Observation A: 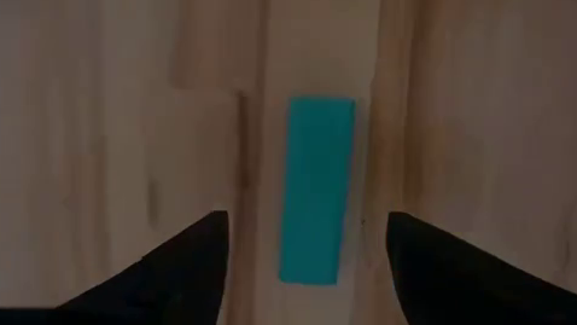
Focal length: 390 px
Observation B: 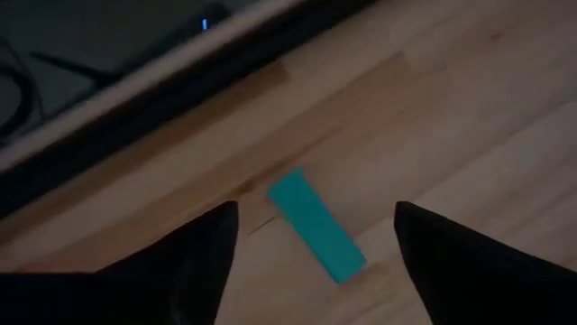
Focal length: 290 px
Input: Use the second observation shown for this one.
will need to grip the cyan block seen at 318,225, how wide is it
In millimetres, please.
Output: 25 mm.
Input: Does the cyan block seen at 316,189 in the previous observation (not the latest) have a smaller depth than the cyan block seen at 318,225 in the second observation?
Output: Yes.
